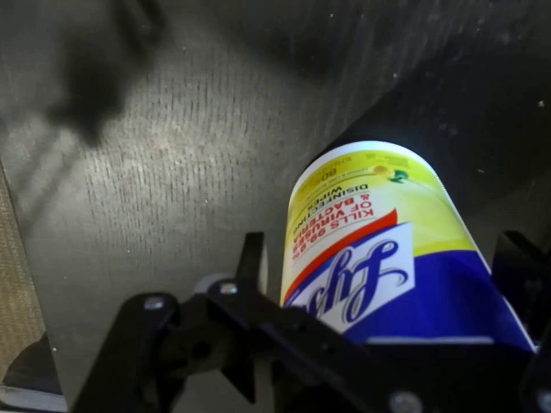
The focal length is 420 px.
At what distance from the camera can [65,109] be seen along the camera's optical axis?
0.273m

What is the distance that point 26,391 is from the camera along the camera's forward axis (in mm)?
944

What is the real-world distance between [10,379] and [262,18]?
103.9 cm

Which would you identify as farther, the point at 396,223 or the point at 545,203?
the point at 545,203

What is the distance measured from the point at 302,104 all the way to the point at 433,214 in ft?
0.379

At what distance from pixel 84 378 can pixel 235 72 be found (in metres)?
0.324

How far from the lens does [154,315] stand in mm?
104

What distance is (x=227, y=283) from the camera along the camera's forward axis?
4.62 inches

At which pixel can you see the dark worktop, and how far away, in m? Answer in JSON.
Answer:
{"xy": [163, 172], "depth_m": 0.291}

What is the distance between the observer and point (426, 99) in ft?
0.830

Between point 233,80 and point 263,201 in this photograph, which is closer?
point 233,80

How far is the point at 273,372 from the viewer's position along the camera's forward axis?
0.317 feet

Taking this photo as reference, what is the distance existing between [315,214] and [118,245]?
0.610 ft

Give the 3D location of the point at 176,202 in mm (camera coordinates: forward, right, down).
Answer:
(302, -69, -3)

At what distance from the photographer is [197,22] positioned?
24.2cm

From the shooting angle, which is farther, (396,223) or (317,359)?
(396,223)

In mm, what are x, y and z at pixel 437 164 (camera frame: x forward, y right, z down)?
(274, 108, -28)

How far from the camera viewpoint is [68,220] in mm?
316
